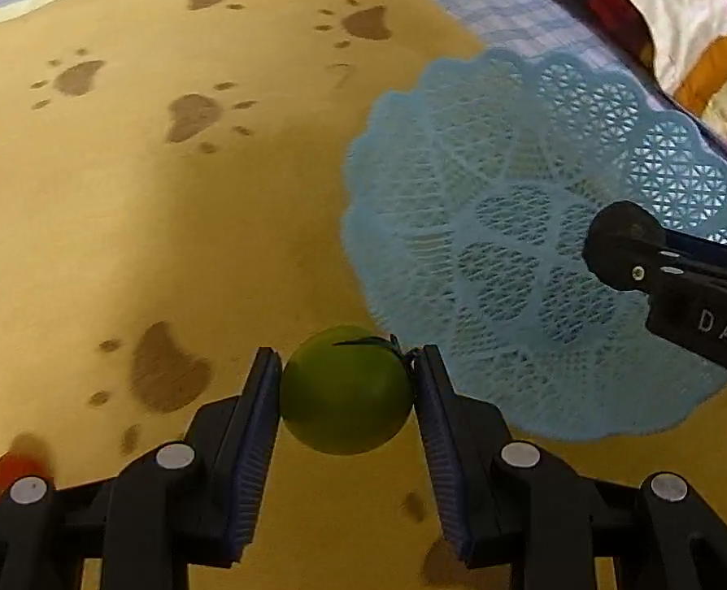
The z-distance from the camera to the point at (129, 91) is 30cm.
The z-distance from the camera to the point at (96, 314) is 22cm.
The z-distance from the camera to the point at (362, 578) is 18cm.
